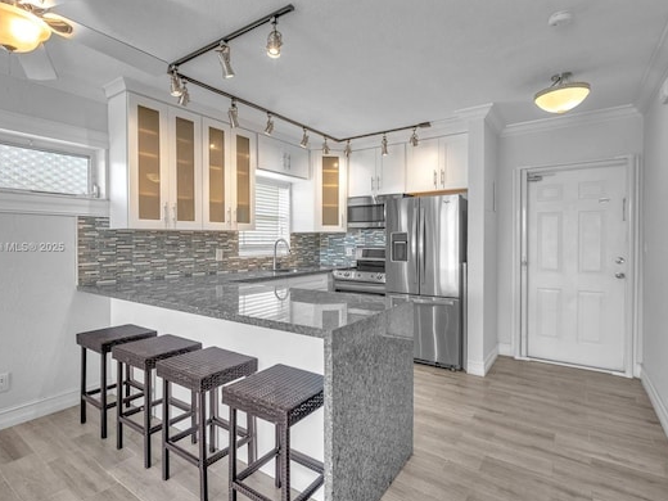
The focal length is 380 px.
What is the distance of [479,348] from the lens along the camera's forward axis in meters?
3.52

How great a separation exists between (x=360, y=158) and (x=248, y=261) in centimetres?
182

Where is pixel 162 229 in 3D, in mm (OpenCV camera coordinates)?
(-1368, -169, 2916)

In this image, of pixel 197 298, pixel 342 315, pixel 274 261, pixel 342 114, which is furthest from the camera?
pixel 274 261

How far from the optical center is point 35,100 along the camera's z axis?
8.15ft

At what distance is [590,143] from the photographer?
12.1 feet

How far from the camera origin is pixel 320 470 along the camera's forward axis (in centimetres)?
171

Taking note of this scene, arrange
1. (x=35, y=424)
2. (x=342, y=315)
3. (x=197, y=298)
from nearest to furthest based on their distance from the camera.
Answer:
(x=342, y=315)
(x=197, y=298)
(x=35, y=424)

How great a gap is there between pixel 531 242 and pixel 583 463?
2305mm

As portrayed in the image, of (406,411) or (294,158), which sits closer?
(406,411)

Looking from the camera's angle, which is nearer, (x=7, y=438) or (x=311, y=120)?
(x=7, y=438)

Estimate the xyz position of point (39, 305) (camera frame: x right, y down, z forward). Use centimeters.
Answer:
(-208, 38, 253)

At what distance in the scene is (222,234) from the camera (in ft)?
12.5

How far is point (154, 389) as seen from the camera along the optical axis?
8.32 feet

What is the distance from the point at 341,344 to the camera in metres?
1.48

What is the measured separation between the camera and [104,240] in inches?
113

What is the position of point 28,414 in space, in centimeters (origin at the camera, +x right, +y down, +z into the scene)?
(-211, 113, 248)

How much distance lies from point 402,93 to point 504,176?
1693 mm

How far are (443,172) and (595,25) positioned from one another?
1920 mm

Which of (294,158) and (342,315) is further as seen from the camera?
(294,158)

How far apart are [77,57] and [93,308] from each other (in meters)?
1.78

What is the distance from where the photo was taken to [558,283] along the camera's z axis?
3.90 m

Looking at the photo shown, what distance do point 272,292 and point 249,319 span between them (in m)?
0.75
